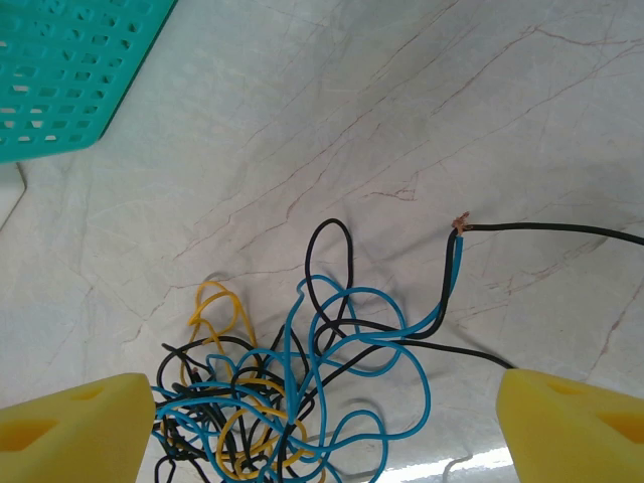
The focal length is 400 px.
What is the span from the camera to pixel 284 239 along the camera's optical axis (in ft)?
0.584

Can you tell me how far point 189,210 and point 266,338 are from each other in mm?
78

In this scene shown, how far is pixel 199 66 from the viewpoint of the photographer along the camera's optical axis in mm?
195

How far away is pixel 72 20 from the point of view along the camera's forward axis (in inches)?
6.39

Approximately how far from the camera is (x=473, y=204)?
0.135 meters

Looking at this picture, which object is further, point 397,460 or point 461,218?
point 397,460

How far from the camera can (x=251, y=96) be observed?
180 mm

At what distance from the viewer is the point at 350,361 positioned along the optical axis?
157mm

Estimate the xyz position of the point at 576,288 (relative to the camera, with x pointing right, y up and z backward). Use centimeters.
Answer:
(8.0, -1.4, -12.2)

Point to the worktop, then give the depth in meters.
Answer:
[403, 101], 0.144 meters

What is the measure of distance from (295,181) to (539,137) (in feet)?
0.307

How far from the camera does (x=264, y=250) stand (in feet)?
0.607

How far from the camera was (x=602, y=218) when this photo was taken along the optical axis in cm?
11.7

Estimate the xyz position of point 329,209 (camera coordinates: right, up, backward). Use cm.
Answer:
(0.5, 1.4, -16.5)

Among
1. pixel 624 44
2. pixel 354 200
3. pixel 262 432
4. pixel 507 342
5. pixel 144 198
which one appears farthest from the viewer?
pixel 144 198

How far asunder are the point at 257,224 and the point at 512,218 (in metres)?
0.108

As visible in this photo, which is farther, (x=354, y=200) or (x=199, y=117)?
(x=199, y=117)

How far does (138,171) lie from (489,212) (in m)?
0.190
